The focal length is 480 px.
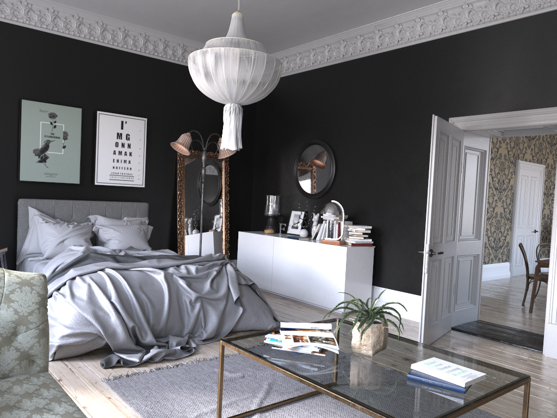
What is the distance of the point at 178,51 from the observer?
7.62 metres

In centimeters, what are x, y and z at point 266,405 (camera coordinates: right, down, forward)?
(-8, 130, 334)

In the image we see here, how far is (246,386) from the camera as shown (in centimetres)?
374

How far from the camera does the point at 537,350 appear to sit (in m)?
5.06

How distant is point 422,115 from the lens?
6.09m

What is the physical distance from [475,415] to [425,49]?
4.44m

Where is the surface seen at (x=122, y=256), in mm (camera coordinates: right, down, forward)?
(-1703, 409, 5272)

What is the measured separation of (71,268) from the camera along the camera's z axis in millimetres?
4871

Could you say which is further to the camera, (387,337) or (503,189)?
(503,189)

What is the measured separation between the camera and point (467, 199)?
5.96m

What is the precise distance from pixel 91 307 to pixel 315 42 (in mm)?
5232

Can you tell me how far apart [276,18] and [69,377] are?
16.8 ft

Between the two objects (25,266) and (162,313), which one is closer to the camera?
(162,313)

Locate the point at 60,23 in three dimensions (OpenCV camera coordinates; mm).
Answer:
(-2927, -2618, 6481)

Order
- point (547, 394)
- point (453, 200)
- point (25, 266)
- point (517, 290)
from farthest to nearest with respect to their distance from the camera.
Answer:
point (517, 290) → point (25, 266) → point (453, 200) → point (547, 394)

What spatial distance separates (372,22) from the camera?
6.55 metres

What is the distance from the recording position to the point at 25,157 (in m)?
6.32

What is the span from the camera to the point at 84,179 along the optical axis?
6.87 m

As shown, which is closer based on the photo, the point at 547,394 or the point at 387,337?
the point at 387,337

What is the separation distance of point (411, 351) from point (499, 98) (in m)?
3.59

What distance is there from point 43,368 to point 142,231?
13.6 ft

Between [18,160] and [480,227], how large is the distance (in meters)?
6.01

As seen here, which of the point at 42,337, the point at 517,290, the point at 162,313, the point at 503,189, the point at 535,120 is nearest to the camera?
the point at 42,337
